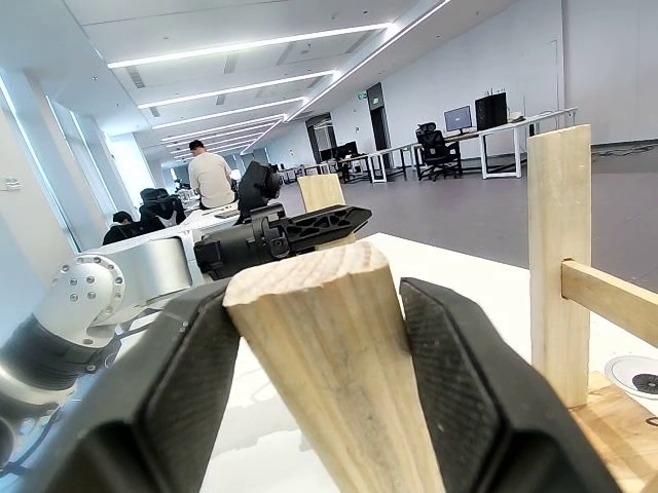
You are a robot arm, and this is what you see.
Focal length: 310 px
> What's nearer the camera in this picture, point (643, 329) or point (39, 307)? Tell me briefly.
Going with point (643, 329).
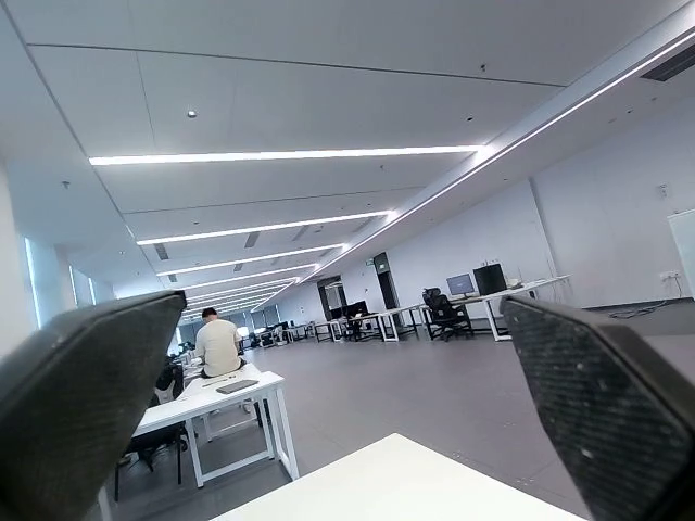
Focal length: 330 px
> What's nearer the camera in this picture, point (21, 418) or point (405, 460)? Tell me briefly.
Going with point (21, 418).
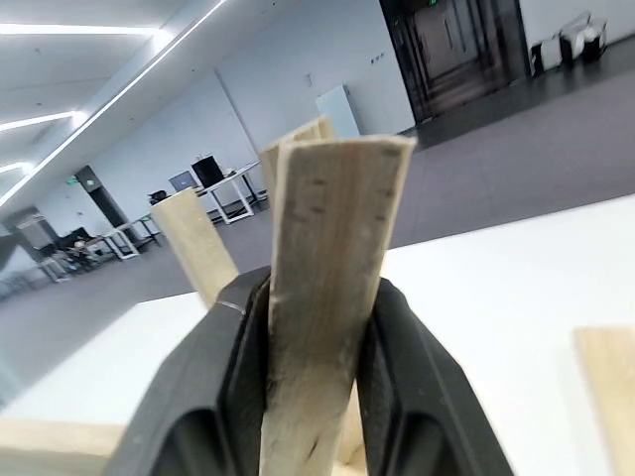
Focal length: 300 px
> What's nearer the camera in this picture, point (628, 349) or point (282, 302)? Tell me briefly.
Going with point (282, 302).
